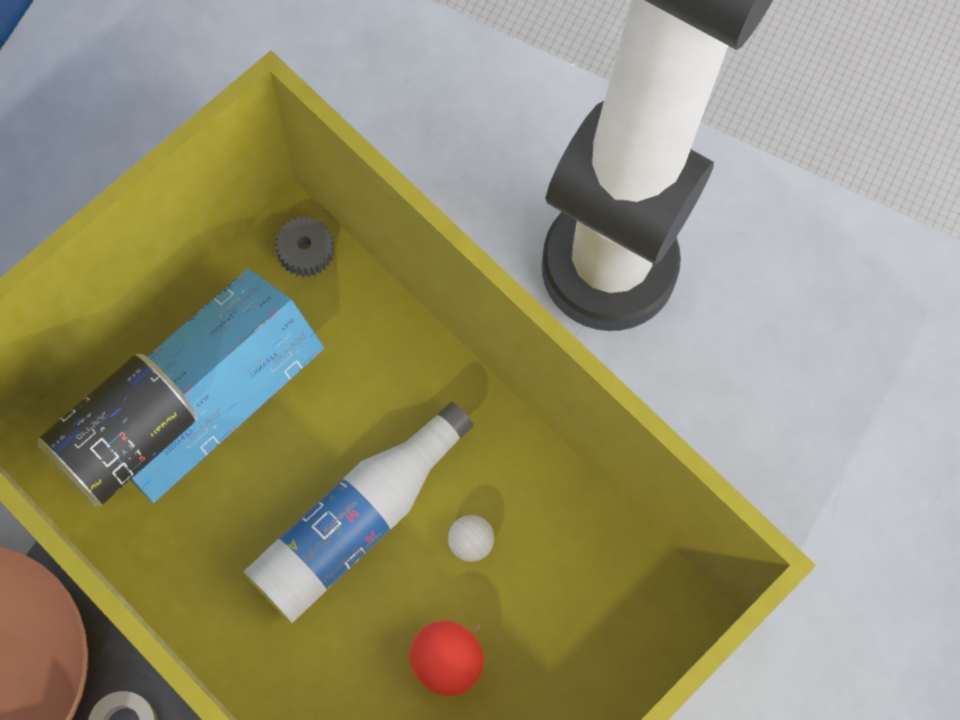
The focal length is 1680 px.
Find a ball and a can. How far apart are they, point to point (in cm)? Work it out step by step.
Ball: at (471, 538), depth ≈ 143.1 cm
Can: at (118, 429), depth ≈ 132.4 cm
Difference in the image plane ≈ 29.5 cm
Depth difference = 143.1 - 132.4 = 10.7 cm
Straight-line distance = sqrt(difference in the image plane^2 + depth difference^2) = sqrt(29.5^2 + 10.7^2) = 31.4 cm
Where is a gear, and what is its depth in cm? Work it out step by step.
Position in the image: (300, 237)
Edges: (300, 219), (309, 276)
Span in pixels = sqrt((309 - 300)^2 + (276 - 219)^2) = 58 px
Actual span ≈ 5.5 cm
Depth = focal length * actual span / span in pixels = 1680 * 5.5 / 58 = 159.3 cm
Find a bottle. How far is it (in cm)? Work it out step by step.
Position in the image: (352, 517)
Edges: (267, 597), (463, 412)
Span in pixels = sqrt((463 - 267)^2 + (597 - 412)^2) = 270 px
Actual span ≈ 23.2 cm
Depth = focal length * actual span / span in pixels = 1680 * 23.2 / 270 = 144.4 cm
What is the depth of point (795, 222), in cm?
157.2
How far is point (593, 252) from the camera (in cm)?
144.3
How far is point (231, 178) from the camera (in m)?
1.465
